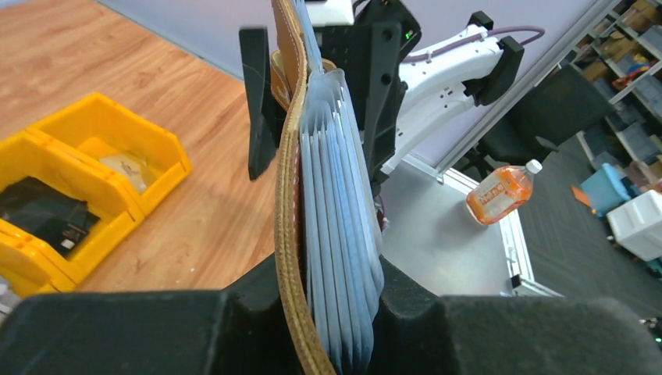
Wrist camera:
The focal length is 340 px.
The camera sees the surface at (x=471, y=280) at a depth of 758 mm.
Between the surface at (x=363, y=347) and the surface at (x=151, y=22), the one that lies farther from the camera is the surface at (x=151, y=22).
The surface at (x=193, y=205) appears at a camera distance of 565 mm.
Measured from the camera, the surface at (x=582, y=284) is 2585 mm away.
